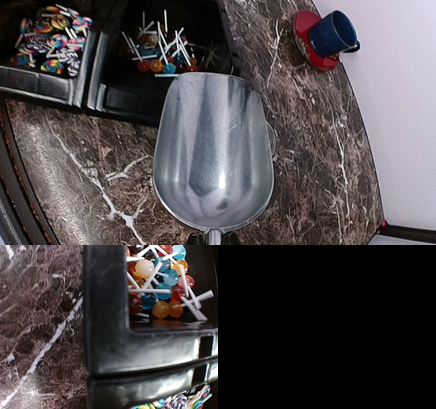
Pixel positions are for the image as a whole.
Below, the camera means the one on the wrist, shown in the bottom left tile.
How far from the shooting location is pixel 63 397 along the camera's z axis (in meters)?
0.140

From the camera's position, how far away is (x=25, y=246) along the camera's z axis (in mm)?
104

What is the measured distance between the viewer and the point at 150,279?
108mm

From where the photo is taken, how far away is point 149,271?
0.355 feet

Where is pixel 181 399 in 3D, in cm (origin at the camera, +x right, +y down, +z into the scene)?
(7.9, 7.6, 11.8)

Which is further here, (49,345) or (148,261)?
(49,345)

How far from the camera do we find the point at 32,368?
0.389 ft

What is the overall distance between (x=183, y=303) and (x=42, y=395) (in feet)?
0.570

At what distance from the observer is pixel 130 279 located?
109 millimetres

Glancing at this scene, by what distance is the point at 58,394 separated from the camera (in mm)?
136

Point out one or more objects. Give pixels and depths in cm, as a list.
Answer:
- black plastic three-compartment tray (108, 305): 4.1 cm

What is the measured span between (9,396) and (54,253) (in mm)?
157

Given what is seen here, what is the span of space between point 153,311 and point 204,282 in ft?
0.266

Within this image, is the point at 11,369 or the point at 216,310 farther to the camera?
the point at 216,310

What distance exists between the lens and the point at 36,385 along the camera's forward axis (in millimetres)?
121

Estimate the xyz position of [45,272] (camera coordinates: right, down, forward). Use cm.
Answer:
(-6.3, -5.5, 12.1)

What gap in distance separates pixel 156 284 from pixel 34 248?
0.408ft
